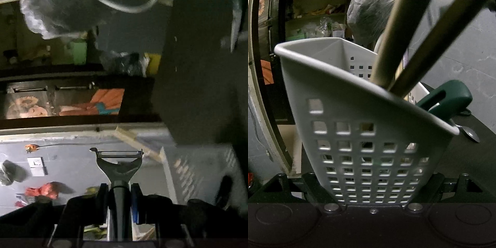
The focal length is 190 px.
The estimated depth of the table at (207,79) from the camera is 0.34m.
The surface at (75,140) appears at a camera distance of 1.03m.
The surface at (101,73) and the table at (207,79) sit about 1.53m from each other.
